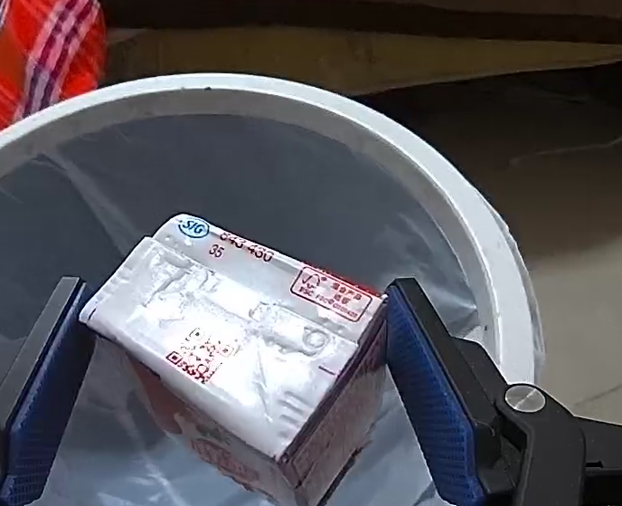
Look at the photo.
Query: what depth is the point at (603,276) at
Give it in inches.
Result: 30 in
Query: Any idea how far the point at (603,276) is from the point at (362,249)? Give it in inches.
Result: 27 in
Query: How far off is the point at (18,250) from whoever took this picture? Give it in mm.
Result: 238 mm
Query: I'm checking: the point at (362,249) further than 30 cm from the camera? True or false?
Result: False
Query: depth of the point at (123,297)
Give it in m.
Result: 0.10 m
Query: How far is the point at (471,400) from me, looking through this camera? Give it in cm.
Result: 8 cm
